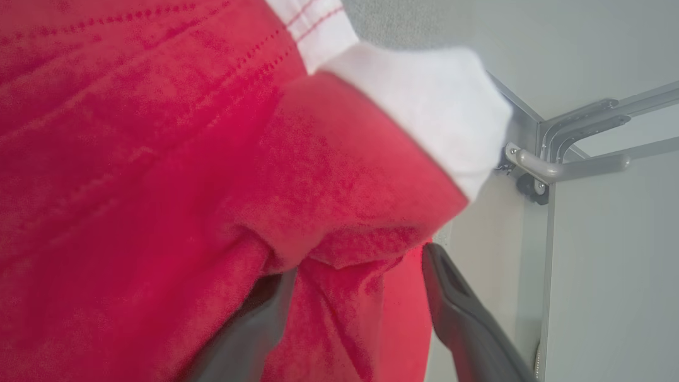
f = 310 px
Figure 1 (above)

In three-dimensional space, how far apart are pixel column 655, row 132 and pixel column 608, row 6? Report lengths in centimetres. 31.7
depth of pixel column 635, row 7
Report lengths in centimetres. 46.5
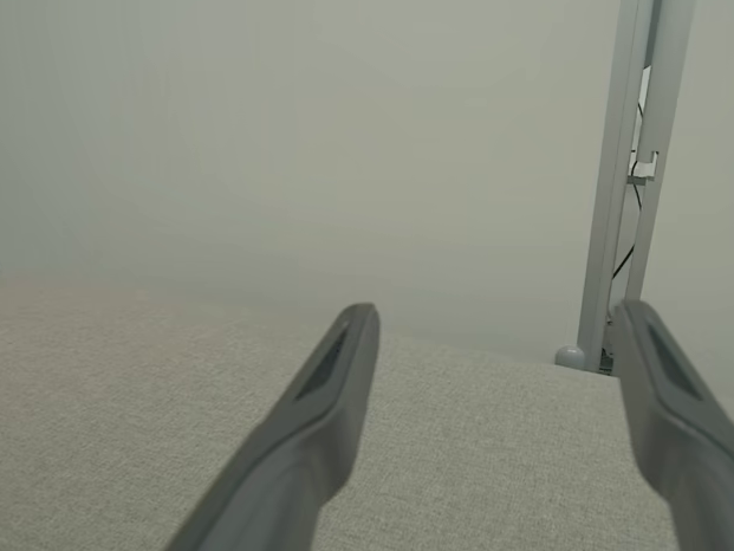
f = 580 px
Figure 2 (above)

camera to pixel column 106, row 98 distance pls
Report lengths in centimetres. 86.9
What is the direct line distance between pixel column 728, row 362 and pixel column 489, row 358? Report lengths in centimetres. 38.5
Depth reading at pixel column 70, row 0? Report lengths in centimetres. 84.0
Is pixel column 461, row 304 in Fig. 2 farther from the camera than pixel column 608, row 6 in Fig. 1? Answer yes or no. Yes
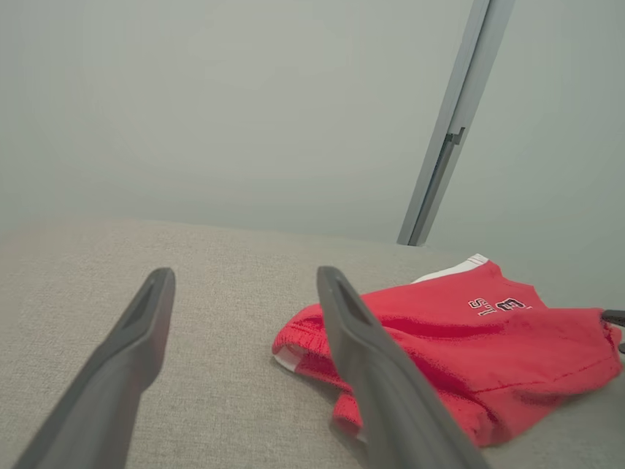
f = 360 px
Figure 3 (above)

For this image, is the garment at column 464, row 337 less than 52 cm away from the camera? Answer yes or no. Yes
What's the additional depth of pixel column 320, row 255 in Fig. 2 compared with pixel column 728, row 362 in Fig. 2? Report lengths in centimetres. 17.5
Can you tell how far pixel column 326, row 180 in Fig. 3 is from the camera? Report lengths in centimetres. 75.8
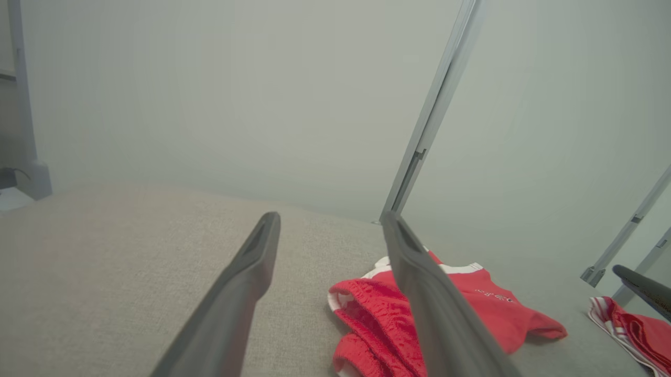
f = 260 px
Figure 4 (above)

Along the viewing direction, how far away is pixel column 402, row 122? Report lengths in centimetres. 71.8
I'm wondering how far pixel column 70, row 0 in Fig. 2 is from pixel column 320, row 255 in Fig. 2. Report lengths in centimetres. 46.5
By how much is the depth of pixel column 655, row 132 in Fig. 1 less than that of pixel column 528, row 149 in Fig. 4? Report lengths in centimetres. 17.7
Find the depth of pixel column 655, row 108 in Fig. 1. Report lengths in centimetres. 59.6
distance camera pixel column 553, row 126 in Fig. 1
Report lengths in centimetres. 70.3
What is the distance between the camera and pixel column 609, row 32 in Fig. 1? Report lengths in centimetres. 51.0
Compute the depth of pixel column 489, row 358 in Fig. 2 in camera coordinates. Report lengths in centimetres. 46.5
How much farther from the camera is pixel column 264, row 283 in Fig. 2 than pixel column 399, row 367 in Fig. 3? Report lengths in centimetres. 79.5
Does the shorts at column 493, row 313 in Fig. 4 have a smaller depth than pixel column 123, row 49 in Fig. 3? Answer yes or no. Yes
